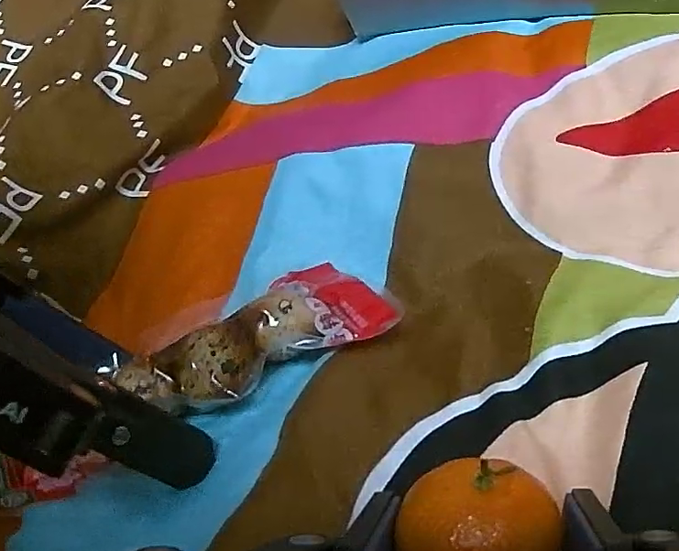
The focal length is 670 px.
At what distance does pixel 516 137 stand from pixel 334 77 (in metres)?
0.132

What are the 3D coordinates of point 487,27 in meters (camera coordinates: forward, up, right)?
(0.307, 0.121, 0.066)

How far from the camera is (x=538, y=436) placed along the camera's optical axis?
0.557 feet

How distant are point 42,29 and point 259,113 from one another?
166 mm

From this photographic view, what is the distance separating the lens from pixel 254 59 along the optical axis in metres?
0.381

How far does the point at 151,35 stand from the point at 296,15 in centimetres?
9.2

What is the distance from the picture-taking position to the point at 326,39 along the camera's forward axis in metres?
0.382

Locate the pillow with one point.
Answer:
[61, 32]

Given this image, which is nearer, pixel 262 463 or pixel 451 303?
pixel 262 463

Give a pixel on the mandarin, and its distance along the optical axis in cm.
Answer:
(479, 537), 11.4 cm

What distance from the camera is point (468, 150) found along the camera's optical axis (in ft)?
0.840

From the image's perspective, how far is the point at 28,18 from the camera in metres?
0.384

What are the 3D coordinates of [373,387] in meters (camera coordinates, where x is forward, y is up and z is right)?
(0.199, -0.033, 0.010)

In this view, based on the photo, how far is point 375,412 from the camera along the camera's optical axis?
0.189 metres

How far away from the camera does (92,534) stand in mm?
165

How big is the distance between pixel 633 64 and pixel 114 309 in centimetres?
23.5

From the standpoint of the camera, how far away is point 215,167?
1.016ft

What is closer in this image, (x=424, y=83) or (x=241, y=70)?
(x=424, y=83)

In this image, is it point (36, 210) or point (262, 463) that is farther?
point (36, 210)
